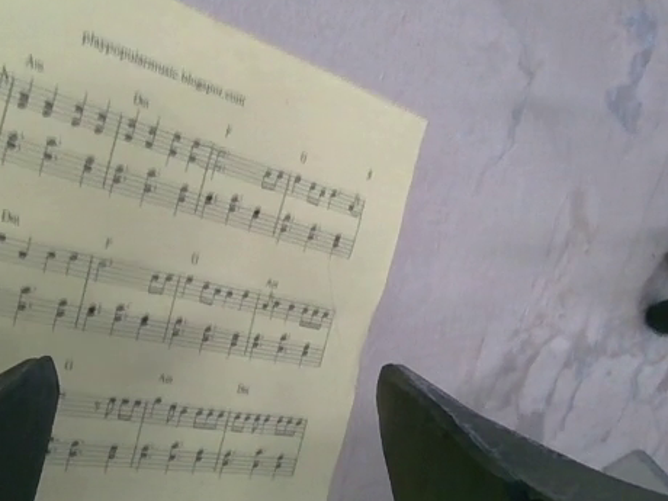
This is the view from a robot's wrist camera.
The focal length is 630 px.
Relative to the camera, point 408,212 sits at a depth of 25 centimetres.
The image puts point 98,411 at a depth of 18 centimetres.
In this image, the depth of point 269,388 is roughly 22 centimetres.
